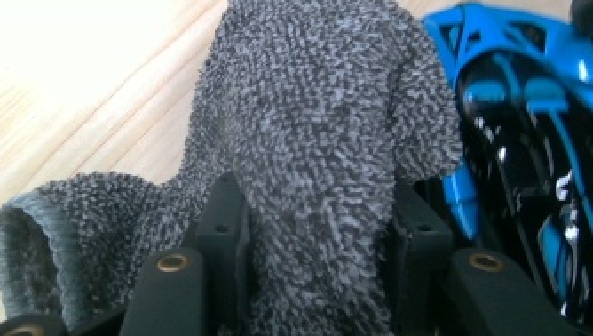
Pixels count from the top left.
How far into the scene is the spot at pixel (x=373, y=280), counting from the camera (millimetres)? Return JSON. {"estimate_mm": 79}
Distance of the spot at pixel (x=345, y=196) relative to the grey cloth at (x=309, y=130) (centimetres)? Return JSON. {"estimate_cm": 1.7}
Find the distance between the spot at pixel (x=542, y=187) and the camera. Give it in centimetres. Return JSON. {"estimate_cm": 11.2}
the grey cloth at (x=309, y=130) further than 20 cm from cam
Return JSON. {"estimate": false}
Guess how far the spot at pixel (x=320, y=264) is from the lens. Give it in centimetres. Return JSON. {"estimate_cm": 7.8}
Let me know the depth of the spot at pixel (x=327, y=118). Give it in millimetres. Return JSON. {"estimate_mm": 86}
